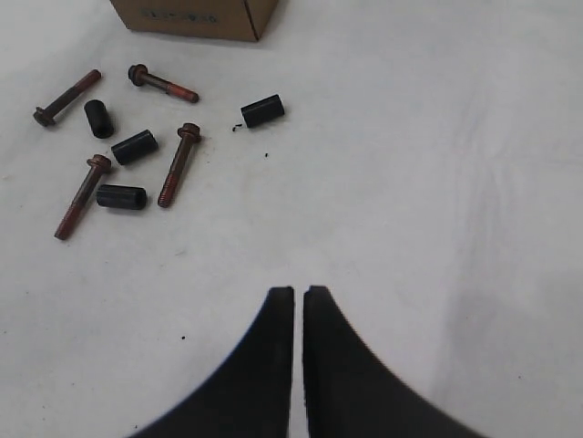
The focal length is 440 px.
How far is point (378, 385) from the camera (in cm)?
7.3
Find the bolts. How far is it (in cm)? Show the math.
Position in the image: (178, 164)
Edge pixels: (168, 206), (192, 124)
Size in the image = √((192 − 168)² + (206 − 124)²) = 85 px
True size ≈ 7.2 cm
Distance from the camera = focal length × true size ÷ size in the image = 440 × 7.2 ÷ 85 = 37.3 cm
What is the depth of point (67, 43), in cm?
48.0
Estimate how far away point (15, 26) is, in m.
0.512
